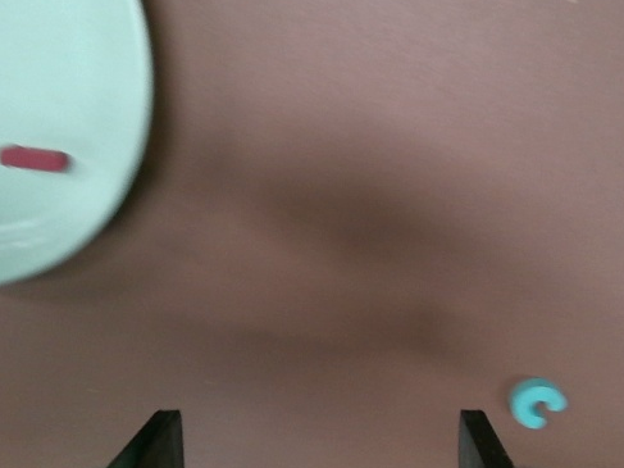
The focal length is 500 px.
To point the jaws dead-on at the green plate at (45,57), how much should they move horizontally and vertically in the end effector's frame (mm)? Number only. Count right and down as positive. (-121, -134)
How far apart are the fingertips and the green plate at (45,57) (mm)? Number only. 189
